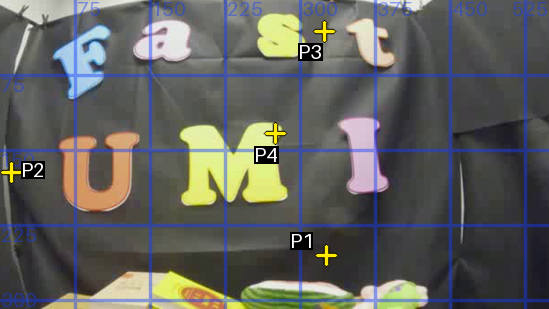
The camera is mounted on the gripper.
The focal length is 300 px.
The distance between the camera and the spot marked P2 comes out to 0.832 meters.
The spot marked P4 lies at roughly 1.026 meters from the camera.
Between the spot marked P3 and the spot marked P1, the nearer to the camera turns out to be the spot marked P1.
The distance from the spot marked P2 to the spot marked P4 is 1.052 meters.
